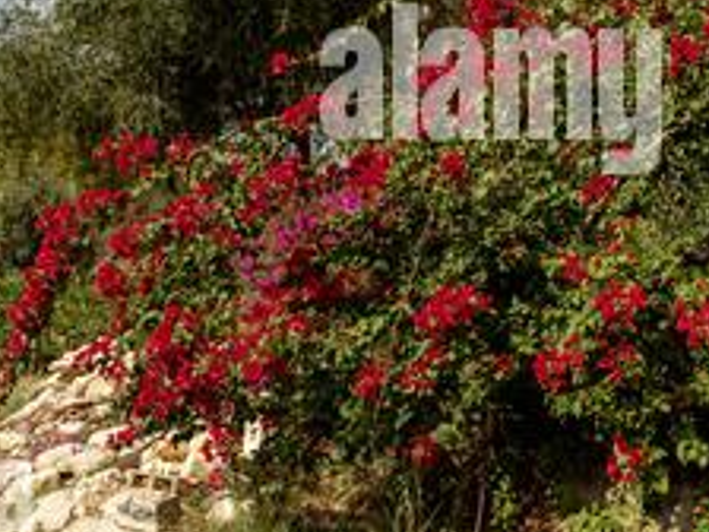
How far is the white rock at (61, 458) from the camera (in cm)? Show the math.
Endpoints: (37, 455), (81, 450)
True size ≈ 28.5 cm
Size in pixels = √((81 - 37)² + (455 - 450)²) = 44 px
Focal length ≈ 1200 px
Distance = focal length × true size / size in pixels = 1200 × 28.5 / 44 = 777.3 cm
